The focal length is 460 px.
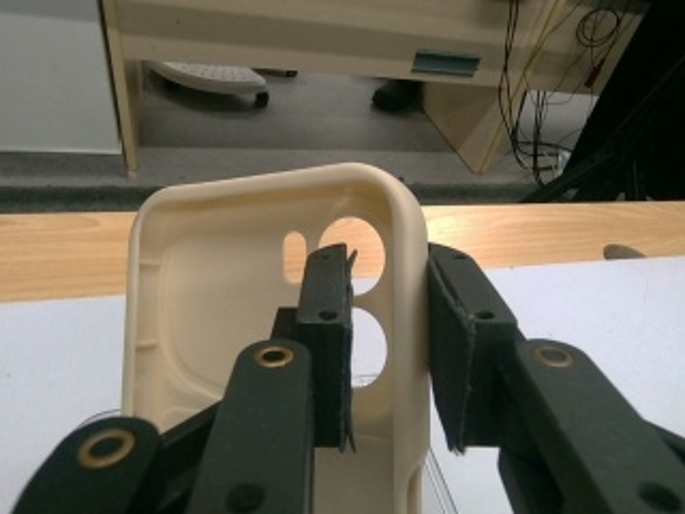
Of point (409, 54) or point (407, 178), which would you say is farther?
point (407, 178)

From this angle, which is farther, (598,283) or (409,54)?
(409,54)

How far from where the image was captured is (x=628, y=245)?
420mm

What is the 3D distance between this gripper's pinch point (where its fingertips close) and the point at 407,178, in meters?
1.505

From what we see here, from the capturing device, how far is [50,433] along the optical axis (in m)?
0.190

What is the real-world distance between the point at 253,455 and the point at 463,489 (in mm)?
188

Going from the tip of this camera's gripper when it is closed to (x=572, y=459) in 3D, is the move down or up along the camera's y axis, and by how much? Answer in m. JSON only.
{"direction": "down", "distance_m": 0.017}

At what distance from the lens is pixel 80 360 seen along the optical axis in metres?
0.216

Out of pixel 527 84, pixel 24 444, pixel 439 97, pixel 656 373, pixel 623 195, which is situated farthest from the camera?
pixel 439 97

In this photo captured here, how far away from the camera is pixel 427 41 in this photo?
1299 millimetres

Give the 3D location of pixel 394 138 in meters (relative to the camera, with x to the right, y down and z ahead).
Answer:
(0.200, -0.454, 1.768)

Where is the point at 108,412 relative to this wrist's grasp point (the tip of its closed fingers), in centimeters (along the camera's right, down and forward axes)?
(-11.3, 6.2, 8.9)

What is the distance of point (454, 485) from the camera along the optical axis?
0.209 meters

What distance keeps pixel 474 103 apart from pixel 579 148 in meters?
0.426

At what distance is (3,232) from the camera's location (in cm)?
29.0

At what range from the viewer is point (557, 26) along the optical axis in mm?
1373

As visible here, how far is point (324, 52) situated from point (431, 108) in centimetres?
78.8

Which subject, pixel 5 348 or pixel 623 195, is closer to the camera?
pixel 5 348

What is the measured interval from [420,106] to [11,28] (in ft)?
4.828

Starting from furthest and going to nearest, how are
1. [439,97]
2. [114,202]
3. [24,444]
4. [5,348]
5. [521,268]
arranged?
[439,97]
[114,202]
[521,268]
[5,348]
[24,444]

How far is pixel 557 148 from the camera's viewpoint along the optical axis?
1721mm

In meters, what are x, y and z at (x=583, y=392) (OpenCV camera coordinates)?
(0.032, 0.018, 0.063)

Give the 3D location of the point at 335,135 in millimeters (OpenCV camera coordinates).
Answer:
(-28, -443, 1694)

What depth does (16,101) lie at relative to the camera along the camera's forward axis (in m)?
1.105

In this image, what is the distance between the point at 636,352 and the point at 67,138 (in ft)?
4.409

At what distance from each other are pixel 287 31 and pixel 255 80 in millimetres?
526

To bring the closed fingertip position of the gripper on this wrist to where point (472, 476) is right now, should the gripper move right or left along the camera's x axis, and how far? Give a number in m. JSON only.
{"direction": "right", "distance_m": 0.050}
